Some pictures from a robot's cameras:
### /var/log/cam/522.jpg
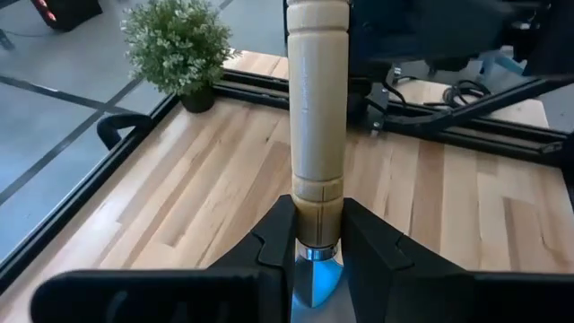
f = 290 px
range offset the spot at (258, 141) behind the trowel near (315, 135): 46.6 cm
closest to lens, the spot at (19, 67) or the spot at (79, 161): The spot at (79, 161)
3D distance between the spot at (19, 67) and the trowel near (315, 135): 326.5 cm
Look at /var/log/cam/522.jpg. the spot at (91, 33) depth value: 268.8 cm
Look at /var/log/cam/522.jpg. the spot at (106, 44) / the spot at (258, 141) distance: 274.1 cm
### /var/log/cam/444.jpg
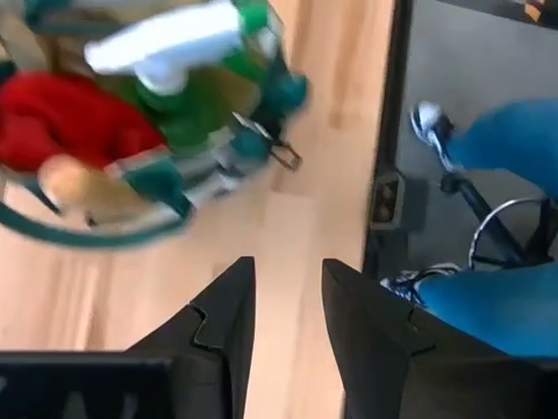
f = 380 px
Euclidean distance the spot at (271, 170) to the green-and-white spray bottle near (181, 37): 18.0 cm
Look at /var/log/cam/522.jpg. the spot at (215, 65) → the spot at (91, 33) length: 298.2 cm
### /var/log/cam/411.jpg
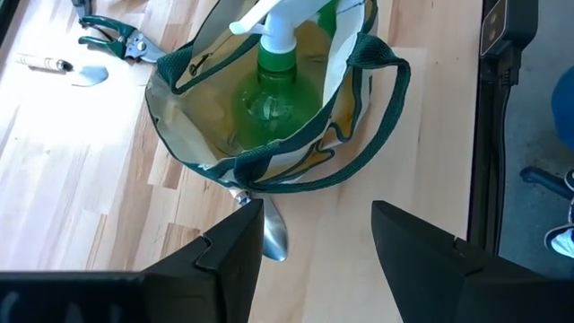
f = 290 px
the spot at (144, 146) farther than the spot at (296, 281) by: 8.2 cm
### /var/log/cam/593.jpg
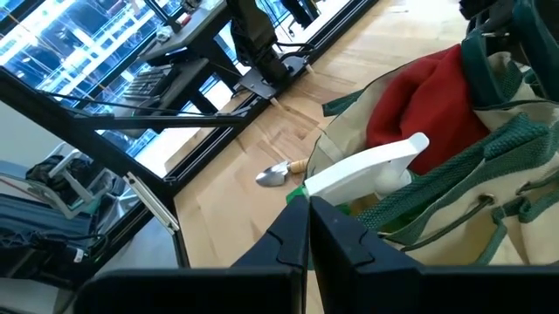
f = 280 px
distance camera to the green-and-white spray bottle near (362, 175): 16.8 cm
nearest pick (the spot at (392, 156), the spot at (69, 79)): The spot at (392, 156)
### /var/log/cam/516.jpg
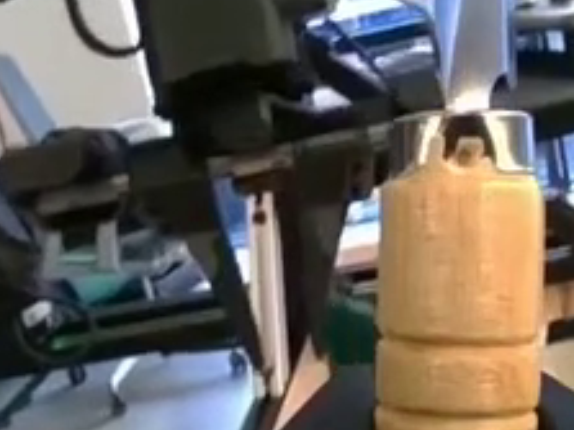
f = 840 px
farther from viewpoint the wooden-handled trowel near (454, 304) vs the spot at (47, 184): The spot at (47, 184)
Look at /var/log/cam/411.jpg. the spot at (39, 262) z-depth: 37.6 cm
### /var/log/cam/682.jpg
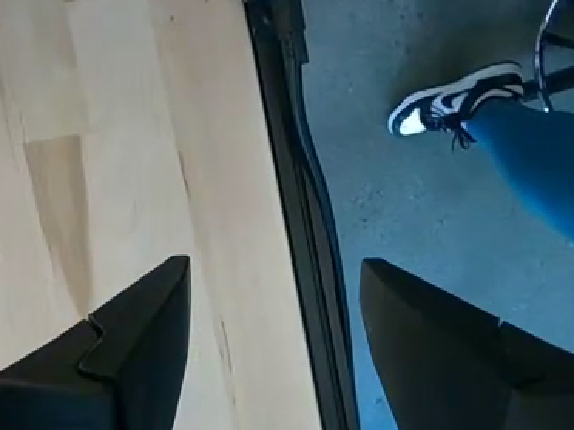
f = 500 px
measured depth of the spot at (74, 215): 26.7 cm
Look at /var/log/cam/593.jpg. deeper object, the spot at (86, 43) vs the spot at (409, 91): The spot at (86, 43)
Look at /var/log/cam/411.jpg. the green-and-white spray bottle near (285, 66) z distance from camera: 23.2 cm
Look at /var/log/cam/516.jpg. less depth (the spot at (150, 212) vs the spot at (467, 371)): The spot at (467, 371)
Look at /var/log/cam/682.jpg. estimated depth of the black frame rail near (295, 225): 29.2 cm
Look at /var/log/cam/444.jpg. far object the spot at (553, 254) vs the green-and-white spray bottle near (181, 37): The spot at (553, 254)
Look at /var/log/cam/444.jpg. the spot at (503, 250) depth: 130.6 cm
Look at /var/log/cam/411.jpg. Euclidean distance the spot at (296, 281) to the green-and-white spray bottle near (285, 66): 20.8 cm
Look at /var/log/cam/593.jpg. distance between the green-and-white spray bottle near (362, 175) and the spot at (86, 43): 351.6 cm
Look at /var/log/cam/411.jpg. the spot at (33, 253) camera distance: 38.1 cm
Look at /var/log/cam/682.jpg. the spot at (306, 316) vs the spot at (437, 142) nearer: The spot at (306, 316)
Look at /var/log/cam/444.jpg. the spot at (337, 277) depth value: 9.2 cm
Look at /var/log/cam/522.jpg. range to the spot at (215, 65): 49.6 cm
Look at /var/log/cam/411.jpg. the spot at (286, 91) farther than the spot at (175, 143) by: 4.5 cm
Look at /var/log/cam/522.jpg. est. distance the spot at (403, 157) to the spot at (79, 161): 189.0 cm
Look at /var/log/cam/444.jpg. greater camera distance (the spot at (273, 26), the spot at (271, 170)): The spot at (271, 170)
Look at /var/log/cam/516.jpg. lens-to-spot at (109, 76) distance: 348.0 cm
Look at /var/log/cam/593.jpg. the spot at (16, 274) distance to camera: 52.1 cm
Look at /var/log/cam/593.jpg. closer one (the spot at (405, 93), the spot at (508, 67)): The spot at (508, 67)
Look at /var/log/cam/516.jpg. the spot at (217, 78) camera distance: 28.8 cm
